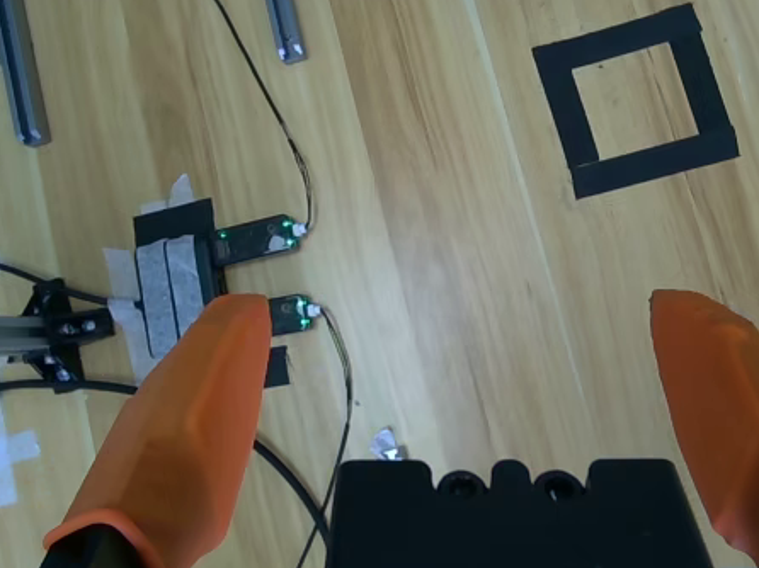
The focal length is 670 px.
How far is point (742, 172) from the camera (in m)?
0.404
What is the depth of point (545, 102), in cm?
42.1
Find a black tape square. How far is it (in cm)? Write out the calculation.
Location: (676, 26)
Opposite edges: (555, 125), (715, 79)
Apparent span = √((715 - 555)² + (125 - 79)²) = 166 px
True span ≈ 10.2 cm
Depth = focal length · true span / apparent span = 670 · 10.2 / 166 = 41.2 cm
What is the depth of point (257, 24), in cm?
44.6
